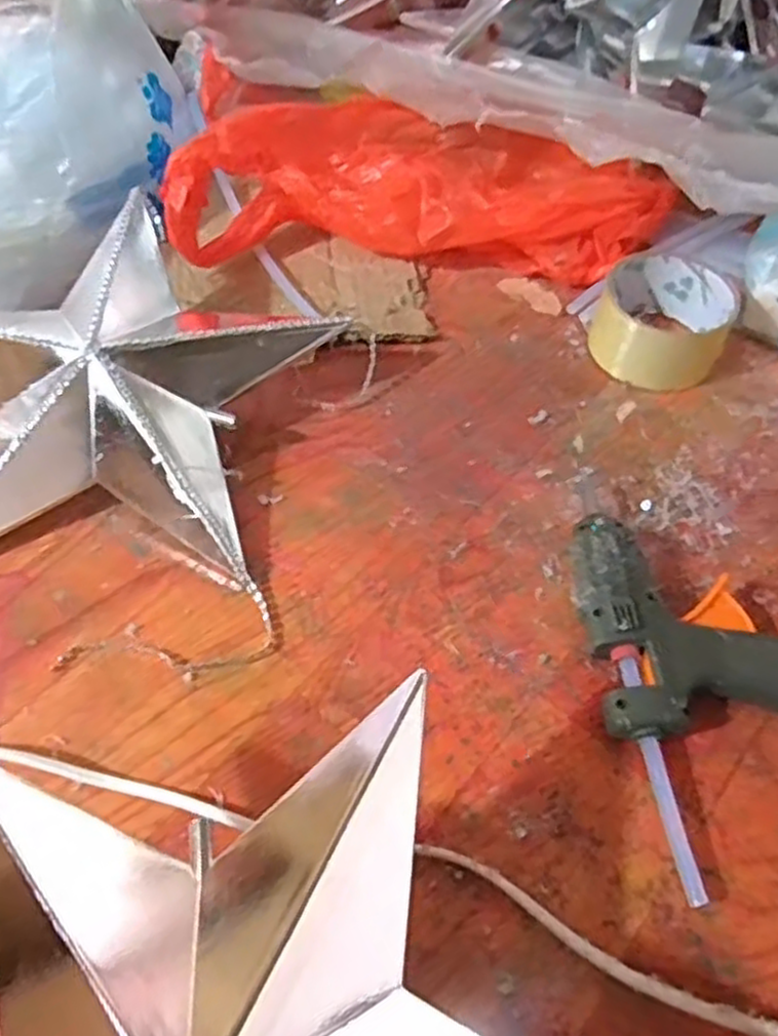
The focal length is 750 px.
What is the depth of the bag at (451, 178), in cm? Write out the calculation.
Endpoints: (164, 171), (679, 198)
Real size ≈ 35.1 cm
Apparent size = √((679 - 164)² + (198 - 171)²) = 516 px
Distance from the camera = focal length × real size / apparent size = 750 × 35.1 / 516 = 51.0 cm
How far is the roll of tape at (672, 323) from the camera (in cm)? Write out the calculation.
Endpoints: (688, 259), (635, 388)
Real size ≈ 8.7 cm
Apparent size = √((688 - 635)² + (388 - 259)²) = 139 px
Distance from the camera = focal length × real size / apparent size = 750 × 8.7 / 139 = 46.9 cm
